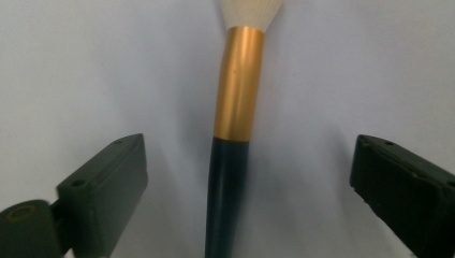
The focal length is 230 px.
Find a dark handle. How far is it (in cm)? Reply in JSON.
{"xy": [230, 152], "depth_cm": 9.9}
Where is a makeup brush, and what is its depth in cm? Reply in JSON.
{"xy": [248, 14], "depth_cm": 8.8}
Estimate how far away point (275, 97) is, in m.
0.112
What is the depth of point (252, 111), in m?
0.100
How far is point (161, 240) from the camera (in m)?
0.123
